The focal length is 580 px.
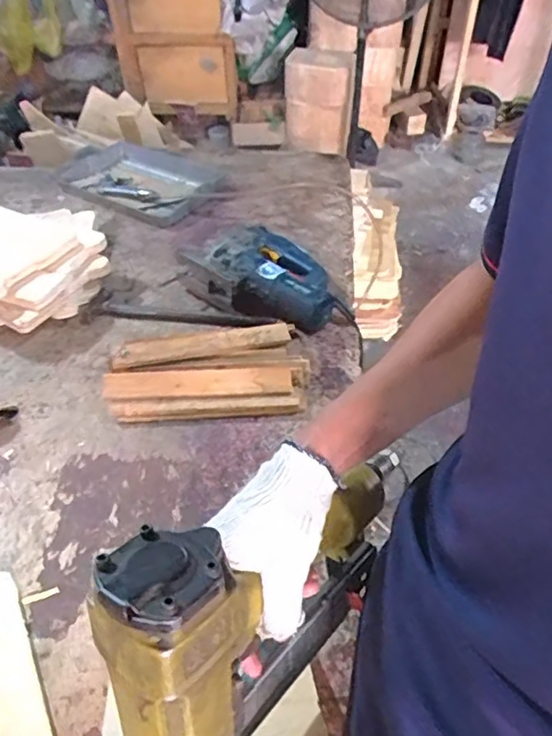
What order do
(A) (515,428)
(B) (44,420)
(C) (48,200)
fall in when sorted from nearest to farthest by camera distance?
(A) (515,428), (B) (44,420), (C) (48,200)

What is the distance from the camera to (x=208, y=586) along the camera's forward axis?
0.303 m

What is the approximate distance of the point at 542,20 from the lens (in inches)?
90.30

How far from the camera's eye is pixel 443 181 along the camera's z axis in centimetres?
252.9

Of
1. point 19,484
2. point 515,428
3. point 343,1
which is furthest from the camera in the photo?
point 343,1

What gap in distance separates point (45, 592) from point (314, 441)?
0.389 m

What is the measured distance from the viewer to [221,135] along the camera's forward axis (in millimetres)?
2388

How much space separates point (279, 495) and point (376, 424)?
3.53 inches

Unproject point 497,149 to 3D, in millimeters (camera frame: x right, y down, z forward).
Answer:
(941, -929, 2458)

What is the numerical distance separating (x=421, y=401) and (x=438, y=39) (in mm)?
2403

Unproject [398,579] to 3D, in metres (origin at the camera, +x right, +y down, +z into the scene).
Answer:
(0.078, 0.135, 0.369)

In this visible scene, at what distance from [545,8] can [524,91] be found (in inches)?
11.69

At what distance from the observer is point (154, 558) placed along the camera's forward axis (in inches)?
12.56

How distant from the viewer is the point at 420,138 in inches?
97.42

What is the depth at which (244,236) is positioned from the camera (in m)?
0.936

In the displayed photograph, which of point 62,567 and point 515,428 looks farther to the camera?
point 62,567

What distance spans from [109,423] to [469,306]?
50.6 centimetres

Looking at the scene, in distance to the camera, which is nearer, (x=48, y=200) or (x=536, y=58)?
(x=48, y=200)

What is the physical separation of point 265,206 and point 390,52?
1546 mm

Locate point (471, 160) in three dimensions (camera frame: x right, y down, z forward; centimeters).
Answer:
(84.1, -89.4, 248.9)

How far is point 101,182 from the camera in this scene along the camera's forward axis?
1.153 meters

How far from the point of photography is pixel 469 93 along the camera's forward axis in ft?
7.922

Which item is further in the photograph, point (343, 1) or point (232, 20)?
point (232, 20)
